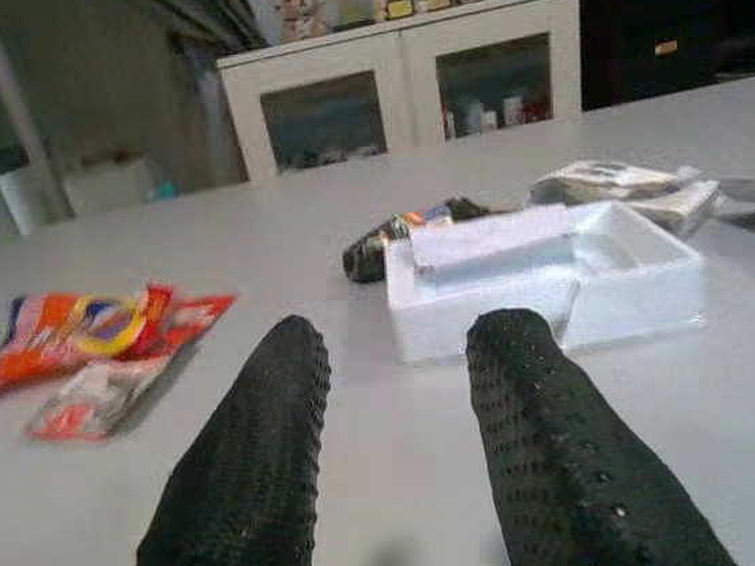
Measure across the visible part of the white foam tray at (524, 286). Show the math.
Physical size ≈ 14.7 cm
Opposite edges: (391, 309), (700, 256)
Size in pixels = √((700 − 391)² + (309 − 256)²) = 314 px
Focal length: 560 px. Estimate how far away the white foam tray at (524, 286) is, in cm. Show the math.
Depth = focal length × physical size ÷ size in pixels = 560 × 14.7 ÷ 314 = 26.2 cm
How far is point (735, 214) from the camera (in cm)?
36.6
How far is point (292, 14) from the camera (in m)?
1.226
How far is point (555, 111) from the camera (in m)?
1.138
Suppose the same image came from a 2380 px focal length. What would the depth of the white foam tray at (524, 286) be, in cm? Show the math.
Depth = focal length × physical size ÷ size in pixels = 2380 × 14.7 ÷ 314 = 111.4 cm
